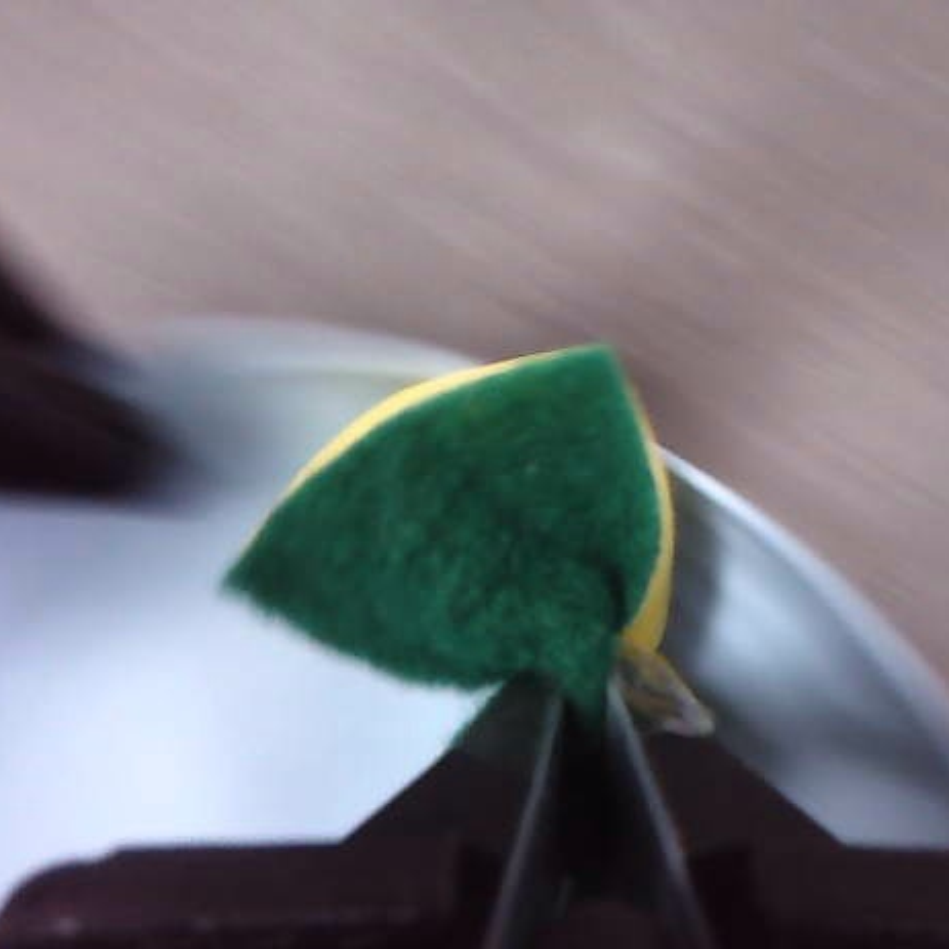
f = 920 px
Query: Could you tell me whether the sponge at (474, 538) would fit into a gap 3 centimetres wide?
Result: No
